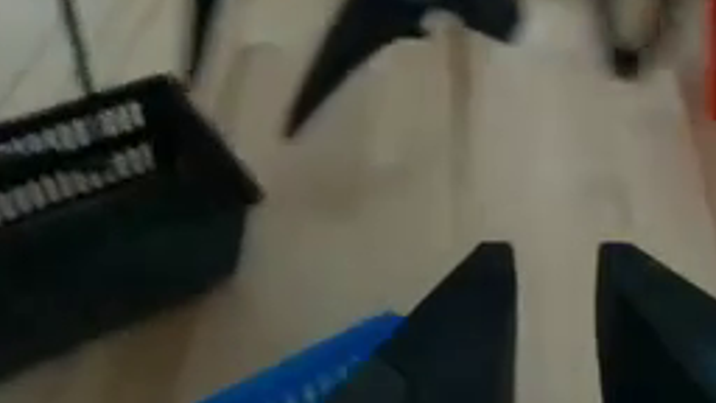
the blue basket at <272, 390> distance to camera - 327 mm
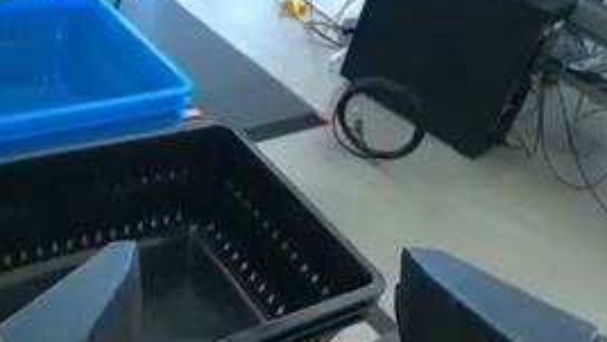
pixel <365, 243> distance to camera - 2040 mm
